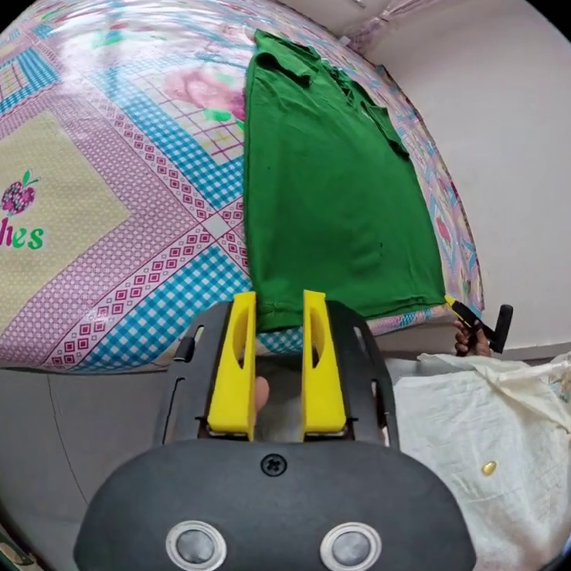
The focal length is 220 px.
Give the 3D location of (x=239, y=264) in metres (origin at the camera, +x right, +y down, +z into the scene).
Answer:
(-0.038, -0.018, 0.180)

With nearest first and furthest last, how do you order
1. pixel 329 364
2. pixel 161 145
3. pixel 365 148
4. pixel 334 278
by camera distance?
1. pixel 329 364
2. pixel 161 145
3. pixel 334 278
4. pixel 365 148

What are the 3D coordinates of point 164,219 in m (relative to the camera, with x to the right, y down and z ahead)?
(-0.091, -0.051, 0.147)

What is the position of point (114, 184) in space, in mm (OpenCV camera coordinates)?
(-128, -79, 125)

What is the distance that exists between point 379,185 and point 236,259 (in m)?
0.327

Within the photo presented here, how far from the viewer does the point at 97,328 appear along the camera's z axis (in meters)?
0.106

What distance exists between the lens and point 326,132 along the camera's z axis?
0.300m

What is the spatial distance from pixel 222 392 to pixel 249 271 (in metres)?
0.125

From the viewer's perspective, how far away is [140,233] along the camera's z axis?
5.33 inches

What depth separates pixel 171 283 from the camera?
143 millimetres

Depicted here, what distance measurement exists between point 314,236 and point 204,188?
0.125 meters

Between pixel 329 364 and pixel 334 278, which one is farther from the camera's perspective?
pixel 334 278

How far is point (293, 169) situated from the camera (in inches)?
9.21

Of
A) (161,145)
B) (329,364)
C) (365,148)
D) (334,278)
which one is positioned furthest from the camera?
(365,148)

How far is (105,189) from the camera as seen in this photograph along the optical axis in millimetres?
120

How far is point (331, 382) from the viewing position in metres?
0.073

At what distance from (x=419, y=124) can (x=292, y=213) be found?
5.111ft

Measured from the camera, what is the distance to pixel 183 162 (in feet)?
0.523

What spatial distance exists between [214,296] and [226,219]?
0.067 m

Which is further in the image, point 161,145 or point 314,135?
point 314,135

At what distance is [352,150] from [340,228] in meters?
0.189

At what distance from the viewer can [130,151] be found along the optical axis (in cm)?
13.3

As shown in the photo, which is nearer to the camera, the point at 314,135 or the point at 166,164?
the point at 166,164
